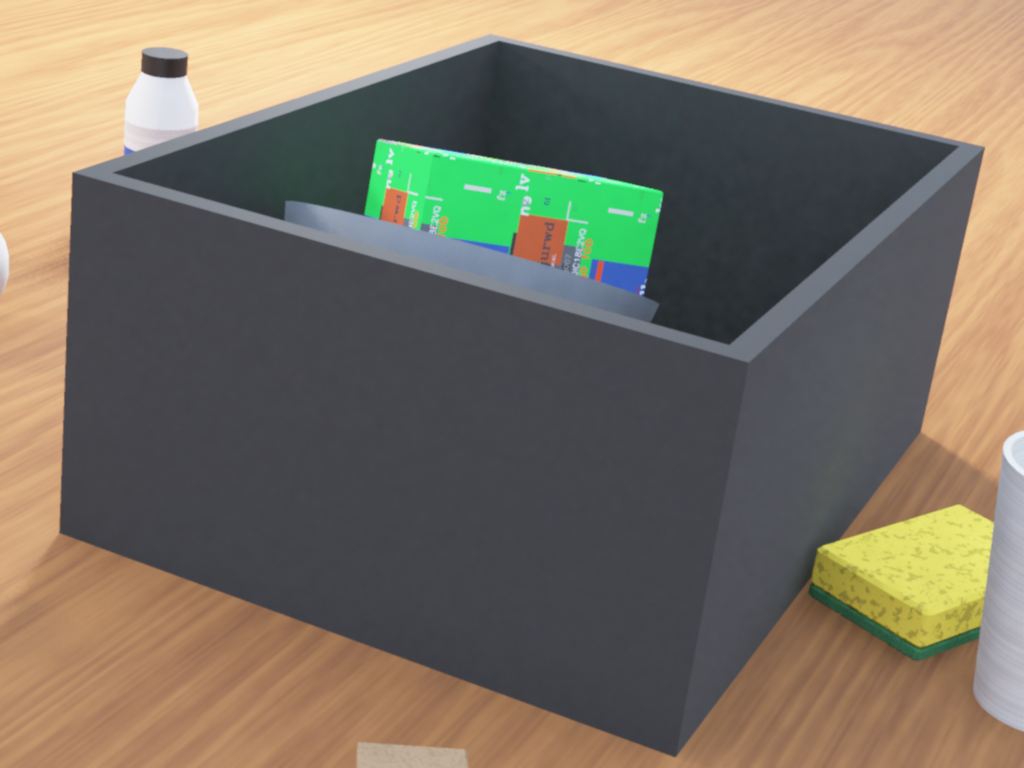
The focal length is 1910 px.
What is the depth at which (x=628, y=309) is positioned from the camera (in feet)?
2.81

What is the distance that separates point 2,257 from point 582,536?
0.45m

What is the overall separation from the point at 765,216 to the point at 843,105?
0.78 meters

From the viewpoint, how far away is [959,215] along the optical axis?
1.01 m

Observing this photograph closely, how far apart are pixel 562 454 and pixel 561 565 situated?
0.05 m

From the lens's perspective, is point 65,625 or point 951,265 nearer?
point 65,625

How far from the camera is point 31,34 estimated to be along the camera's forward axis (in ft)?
5.53

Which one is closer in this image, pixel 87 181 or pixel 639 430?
pixel 639 430

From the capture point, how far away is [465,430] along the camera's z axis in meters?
0.75

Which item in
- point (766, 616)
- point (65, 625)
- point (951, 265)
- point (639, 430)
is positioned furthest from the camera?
point (951, 265)

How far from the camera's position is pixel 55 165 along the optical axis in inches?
53.17

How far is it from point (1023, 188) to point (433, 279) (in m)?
1.01

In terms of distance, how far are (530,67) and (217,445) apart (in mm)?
401

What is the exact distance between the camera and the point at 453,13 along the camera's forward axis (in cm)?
198.4

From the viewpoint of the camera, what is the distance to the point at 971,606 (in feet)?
2.82

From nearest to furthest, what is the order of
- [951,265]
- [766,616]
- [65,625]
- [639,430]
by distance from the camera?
[639,430] → [65,625] → [766,616] → [951,265]

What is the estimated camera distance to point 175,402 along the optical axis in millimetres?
808

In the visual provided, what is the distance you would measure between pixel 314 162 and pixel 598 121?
0.714ft

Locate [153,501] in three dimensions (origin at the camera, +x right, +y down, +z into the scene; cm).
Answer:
(-15.6, 5.1, 83.0)

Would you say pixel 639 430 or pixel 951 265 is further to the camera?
pixel 951 265

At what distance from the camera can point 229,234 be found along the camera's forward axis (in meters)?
0.77

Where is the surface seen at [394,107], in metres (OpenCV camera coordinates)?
(-0.063, -0.148, 1.022)

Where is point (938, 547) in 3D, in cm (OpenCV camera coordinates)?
(20.1, 7.7, 89.9)
